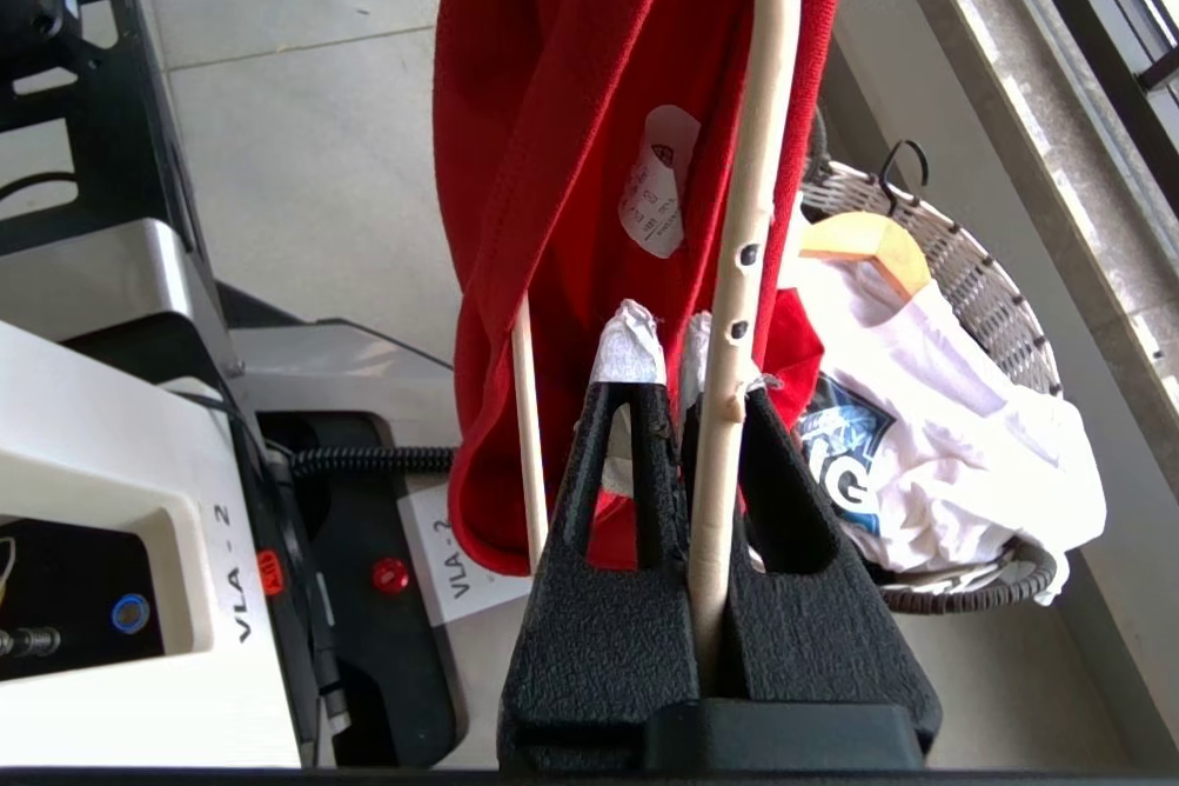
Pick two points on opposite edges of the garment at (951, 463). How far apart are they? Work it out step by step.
Real span ≈ 20.5 cm
Edges: (947, 303), (955, 566)
Span in pixels = sqrt((955 - 947)^2 + (566 - 303)^2) = 263 px
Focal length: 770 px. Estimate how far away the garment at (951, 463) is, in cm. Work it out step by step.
Distance from the camera = focal length * real span / span in pixels = 770 * 20.5 / 263 = 60.0 cm
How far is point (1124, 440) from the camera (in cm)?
74.9
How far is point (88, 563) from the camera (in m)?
0.357
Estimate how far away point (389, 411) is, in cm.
61.6
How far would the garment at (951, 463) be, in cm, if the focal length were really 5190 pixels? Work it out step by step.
Distance from the camera = focal length * real span / span in pixels = 5190 * 20.5 / 263 = 404.5 cm
